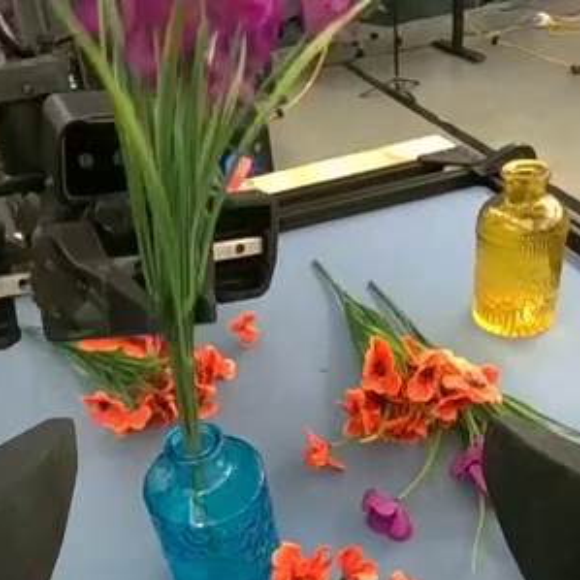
> Numbering them 1 and 2 from the right in this photo, which gets number 1, the yellow vase at pixel (520, 225) or the blue vase at pixel (206, 485)? Return JSON.
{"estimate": "the yellow vase"}
> Sliding a ruler held flat across the picture from its top edge downward, which of the yellow vase at pixel (520, 225) or the blue vase at pixel (206, 485) does the ruler reach first? Return JSON.
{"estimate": "the yellow vase"}
> If the image centre were the origin and the x-axis pointed right, would the yellow vase at pixel (520, 225)'s x value be negative or positive? Return JSON.
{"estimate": "positive"}
> Reading the photo as a north-up map, which of the blue vase at pixel (206, 485) or the yellow vase at pixel (520, 225) would you reach first when walking in from its southern edge? Return JSON.
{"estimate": "the blue vase"}
